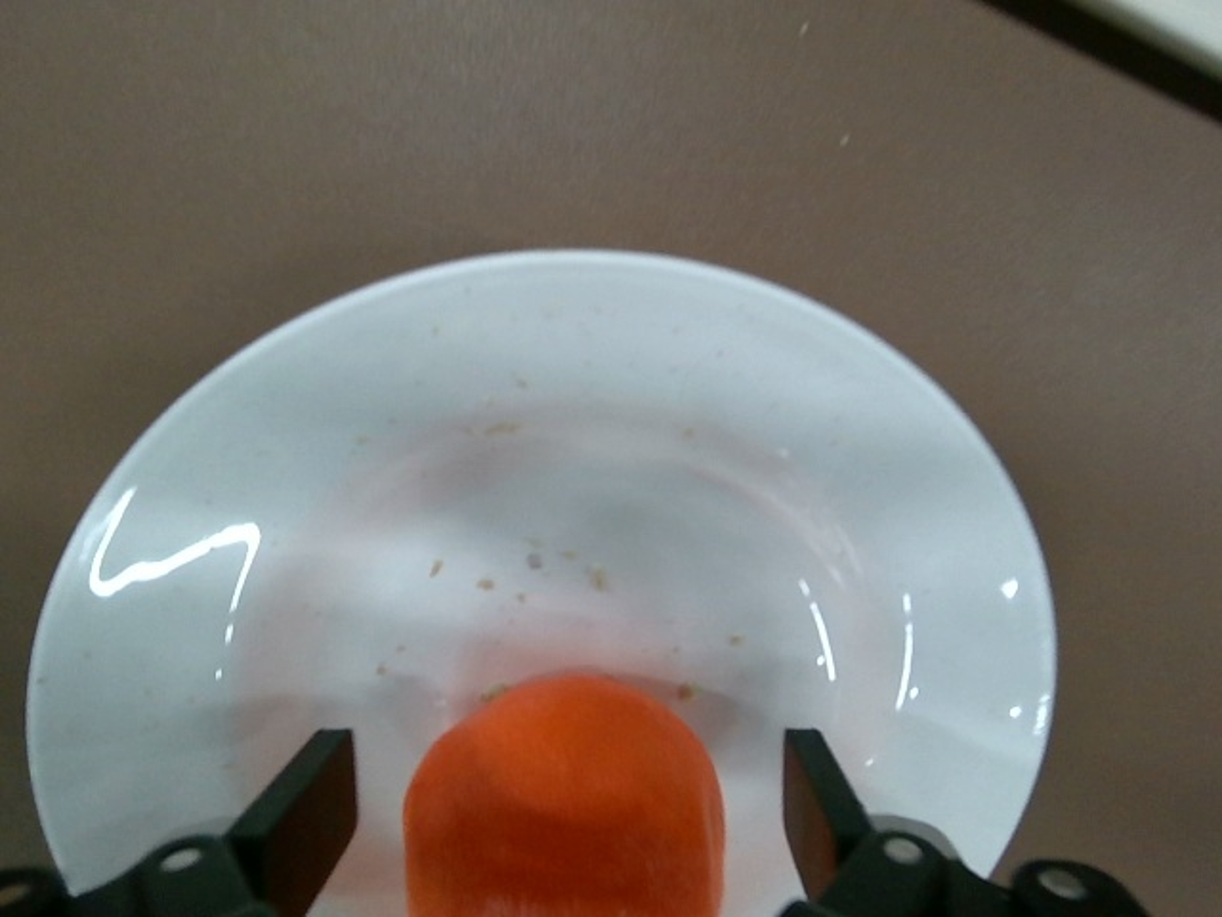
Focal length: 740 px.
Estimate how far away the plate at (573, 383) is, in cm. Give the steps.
Physical size: about 20.9 cm
Edges: (52, 584), (1049, 584)
Apparent size = 1049 - 52 = 997 px
Distance from the camera = focal length * physical size / apparent size = 740 * 20.9 / 997 = 15.5 cm
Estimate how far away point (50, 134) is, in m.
0.148
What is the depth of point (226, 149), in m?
0.153
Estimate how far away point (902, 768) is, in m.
0.196
